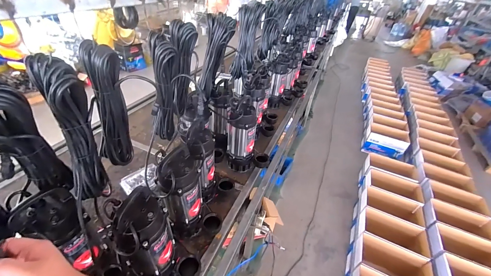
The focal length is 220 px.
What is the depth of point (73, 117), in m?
0.45
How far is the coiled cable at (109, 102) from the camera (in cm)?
56.0
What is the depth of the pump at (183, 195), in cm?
72.4
